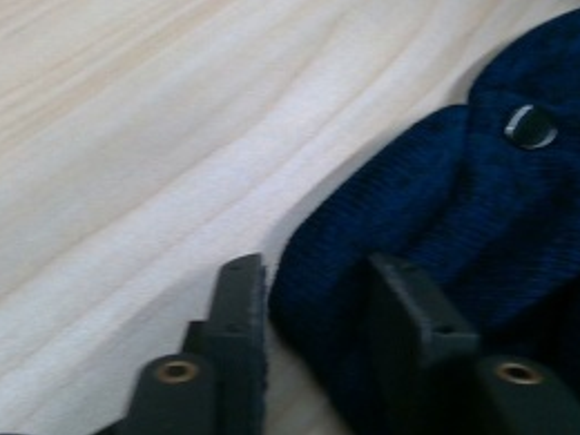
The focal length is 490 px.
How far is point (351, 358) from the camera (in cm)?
9.3
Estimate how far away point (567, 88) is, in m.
0.128
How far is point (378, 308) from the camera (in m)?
0.090
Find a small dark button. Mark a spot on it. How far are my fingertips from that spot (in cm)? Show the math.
Where the fingertips would meet: pixel (315, 297), depth ~ 11.4 cm
Small dark button: pixel (532, 126), depth ~ 11.3 cm
Ahead = object depth - fingertip depth = 11.3 - 11.4 = -0.1 cm
Right of the fingertips ~ 5.1 cm
Down from the fingertips ~ -4.0 cm
Total distance = sqrt(ahead**2 + right**2 + down**2) = sqrt((-0.1)**2 + 5.1**2 + (-4.0)**2) = 6.5 cm
